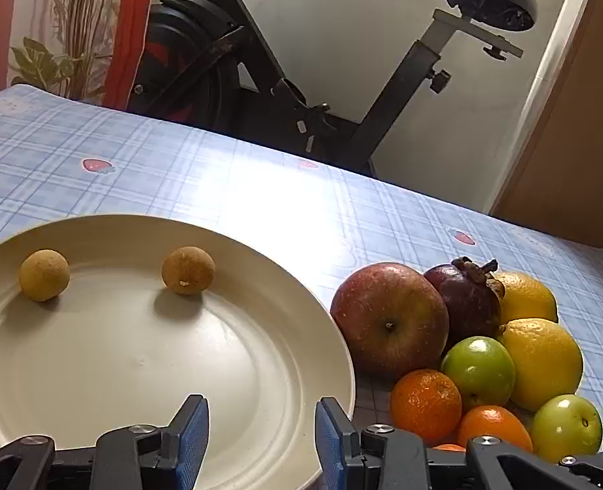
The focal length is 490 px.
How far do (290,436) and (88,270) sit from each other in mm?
144

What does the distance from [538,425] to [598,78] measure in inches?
22.77

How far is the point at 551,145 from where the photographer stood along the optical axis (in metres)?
0.654

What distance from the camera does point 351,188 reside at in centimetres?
49.4

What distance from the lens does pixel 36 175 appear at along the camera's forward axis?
1.106 feet

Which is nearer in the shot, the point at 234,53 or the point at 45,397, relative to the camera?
the point at 45,397

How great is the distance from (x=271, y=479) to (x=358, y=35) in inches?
51.66

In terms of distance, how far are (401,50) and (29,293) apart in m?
1.253

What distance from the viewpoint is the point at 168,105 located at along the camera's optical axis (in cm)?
120.9

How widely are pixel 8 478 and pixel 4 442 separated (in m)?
0.104

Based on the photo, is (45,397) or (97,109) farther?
(97,109)

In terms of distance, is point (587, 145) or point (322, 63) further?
point (322, 63)

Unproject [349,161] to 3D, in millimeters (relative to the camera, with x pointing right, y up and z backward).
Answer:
(112, 194, -1121)

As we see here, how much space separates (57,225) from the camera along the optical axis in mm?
250

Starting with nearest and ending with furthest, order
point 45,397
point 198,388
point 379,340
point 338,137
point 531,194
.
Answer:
point 45,397, point 198,388, point 379,340, point 531,194, point 338,137

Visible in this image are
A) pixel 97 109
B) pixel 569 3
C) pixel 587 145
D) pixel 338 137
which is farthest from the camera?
pixel 338 137

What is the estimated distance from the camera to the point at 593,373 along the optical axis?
1.145ft

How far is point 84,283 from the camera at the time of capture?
24.8 cm

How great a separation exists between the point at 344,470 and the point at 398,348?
148 millimetres

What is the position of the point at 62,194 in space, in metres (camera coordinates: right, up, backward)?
(-0.173, 0.040, -0.326)

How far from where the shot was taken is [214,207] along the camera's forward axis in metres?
0.373

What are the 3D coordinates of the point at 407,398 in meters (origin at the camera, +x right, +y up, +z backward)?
(0.053, -0.074, -0.227)

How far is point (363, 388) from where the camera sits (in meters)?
0.258
